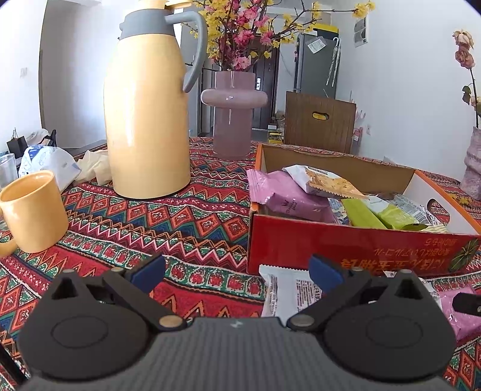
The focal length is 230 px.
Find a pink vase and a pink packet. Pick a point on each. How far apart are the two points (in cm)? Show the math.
Pink vase: at (234, 96), depth: about 43.7 cm
Pink packet: at (276, 190), depth: about 19.6 cm
Difference in the image plane: about 21.3 cm
Depth difference = 43.7 - 19.6 = 24.1 cm
Distance = sqrt(difference in the image plane^2 + depth difference^2) = sqrt(21.3^2 + 24.1^2) = 32.2 cm
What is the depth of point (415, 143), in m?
1.017
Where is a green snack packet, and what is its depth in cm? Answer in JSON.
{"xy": [359, 215], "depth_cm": 26.6}
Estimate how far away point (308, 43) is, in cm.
235.0
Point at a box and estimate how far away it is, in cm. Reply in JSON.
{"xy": [284, 242], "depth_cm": 18.5}
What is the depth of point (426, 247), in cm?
16.8
